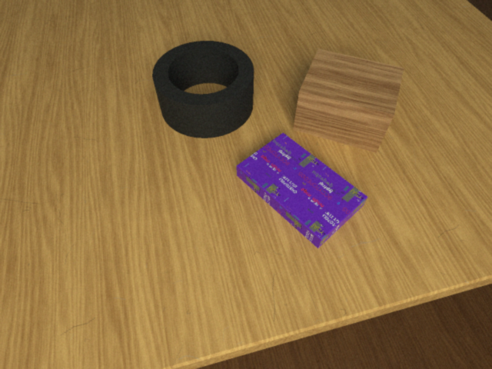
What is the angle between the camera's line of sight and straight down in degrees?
35
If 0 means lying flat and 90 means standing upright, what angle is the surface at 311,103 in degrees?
90
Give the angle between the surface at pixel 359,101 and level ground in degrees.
1
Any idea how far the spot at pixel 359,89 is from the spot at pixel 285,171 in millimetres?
112
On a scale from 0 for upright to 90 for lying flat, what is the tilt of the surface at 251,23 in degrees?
90
